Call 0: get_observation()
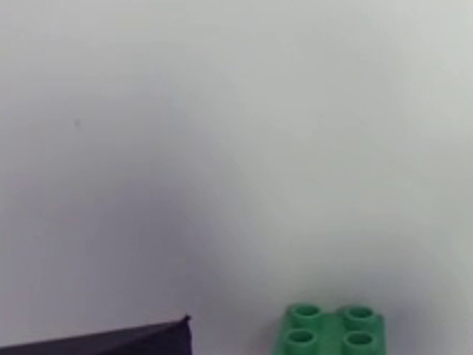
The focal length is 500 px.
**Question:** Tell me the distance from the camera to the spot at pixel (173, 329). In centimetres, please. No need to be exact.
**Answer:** ~10 cm

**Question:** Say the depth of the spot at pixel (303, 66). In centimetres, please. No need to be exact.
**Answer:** ~14 cm

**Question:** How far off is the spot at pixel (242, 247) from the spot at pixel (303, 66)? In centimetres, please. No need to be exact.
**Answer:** ~6 cm

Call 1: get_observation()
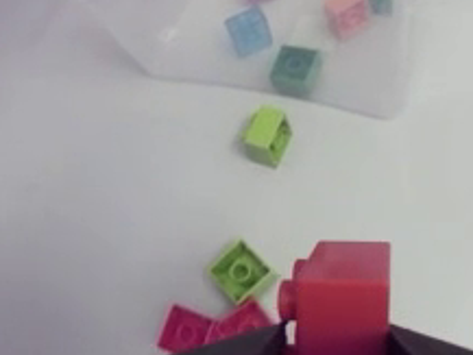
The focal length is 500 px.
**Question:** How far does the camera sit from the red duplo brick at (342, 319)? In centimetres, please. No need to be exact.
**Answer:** ~10 cm

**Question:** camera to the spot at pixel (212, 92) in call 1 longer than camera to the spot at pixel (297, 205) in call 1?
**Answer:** yes

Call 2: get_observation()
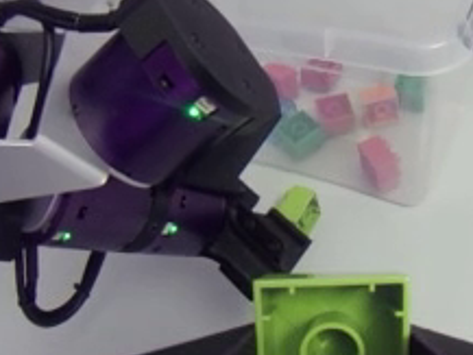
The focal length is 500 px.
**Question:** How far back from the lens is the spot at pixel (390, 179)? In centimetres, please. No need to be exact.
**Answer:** ~36 cm

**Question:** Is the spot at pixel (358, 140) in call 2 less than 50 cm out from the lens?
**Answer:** yes

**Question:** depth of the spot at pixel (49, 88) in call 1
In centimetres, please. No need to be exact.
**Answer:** ~48 cm

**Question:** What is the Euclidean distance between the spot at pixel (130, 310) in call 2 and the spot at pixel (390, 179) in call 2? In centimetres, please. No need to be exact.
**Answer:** ~24 cm

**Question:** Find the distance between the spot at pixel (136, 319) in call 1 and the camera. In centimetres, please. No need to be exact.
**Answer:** ~34 cm

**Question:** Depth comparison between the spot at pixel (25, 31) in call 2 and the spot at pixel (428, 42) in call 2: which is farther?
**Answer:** the spot at pixel (428, 42) in call 2

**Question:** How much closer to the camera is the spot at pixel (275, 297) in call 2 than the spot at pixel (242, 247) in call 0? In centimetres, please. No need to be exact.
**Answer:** 5 cm

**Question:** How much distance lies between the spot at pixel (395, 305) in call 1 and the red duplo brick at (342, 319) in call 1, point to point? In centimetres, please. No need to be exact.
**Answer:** ~22 cm

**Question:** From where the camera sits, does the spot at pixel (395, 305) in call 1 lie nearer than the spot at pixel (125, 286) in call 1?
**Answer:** yes

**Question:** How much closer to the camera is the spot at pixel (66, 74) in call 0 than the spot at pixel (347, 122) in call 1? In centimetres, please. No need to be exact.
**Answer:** 20 cm

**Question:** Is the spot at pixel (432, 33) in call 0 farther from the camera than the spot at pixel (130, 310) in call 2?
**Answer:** no

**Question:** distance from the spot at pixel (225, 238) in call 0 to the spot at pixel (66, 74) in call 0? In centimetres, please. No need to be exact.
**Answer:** ~8 cm

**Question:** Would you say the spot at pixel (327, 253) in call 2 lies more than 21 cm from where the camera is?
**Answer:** yes

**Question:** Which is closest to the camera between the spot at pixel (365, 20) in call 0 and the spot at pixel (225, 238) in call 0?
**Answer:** the spot at pixel (365, 20) in call 0

